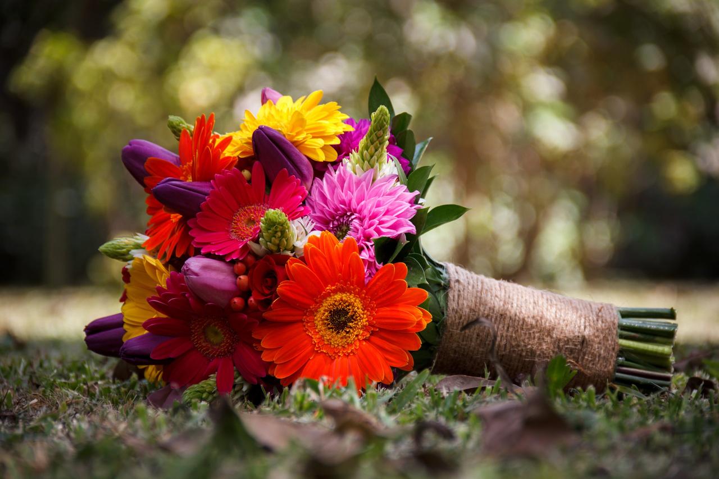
range the magenta gerbera daisy near (201, 338) to the burlap wrap near (525, 329) (mm):
202
est. length of the burlap wrap (mm):
111
width of the burlap wrap (mm):
57
length of the flower bouquet (mm):
341
the yellow chrysanthemum near (295, 126) distance from viewpoint (mm):
591
the red gerbera daisy near (341, 318) width (mm):
99
